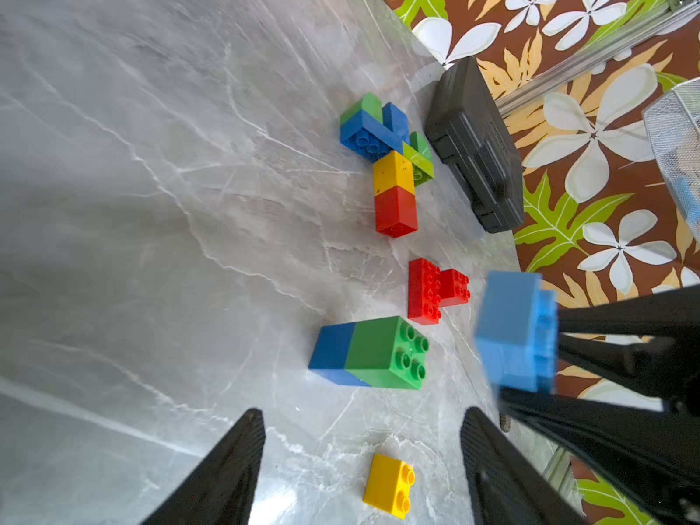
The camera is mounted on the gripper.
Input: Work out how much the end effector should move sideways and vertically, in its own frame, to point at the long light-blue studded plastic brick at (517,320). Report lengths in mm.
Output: The sideways and vertical offset from the gripper's axis to the long light-blue studded plastic brick at (517,320) is 56 millimeters to the right and 22 millimeters up.
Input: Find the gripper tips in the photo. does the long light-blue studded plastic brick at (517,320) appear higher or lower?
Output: The long light-blue studded plastic brick at (517,320) is higher in the photo.
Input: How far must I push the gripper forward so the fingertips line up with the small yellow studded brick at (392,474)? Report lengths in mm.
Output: Projected onto the approach axis, the distance from the fingertips to the small yellow studded brick at (392,474) comes to 67 millimeters.
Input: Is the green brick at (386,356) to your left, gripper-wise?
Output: No
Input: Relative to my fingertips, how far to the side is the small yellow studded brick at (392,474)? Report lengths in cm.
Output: To line the gripper up with the small yellow studded brick at (392,474), it needs to move 2.3 centimeters to the right.
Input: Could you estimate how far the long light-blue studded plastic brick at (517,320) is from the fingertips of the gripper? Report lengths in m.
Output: The distance from the fingertips to the long light-blue studded plastic brick at (517,320) is 0.065 meters.
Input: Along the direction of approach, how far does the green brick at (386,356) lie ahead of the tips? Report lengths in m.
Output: The along-axis distance from the fingertips to the green brick at (386,356) works out to 0.066 meters.
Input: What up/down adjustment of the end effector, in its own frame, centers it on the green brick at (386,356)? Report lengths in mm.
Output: The up/down move of the end effector in its own frame that lines it up with the green brick at (386,356) is 35 millimeters down.
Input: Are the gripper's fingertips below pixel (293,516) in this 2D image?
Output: No.
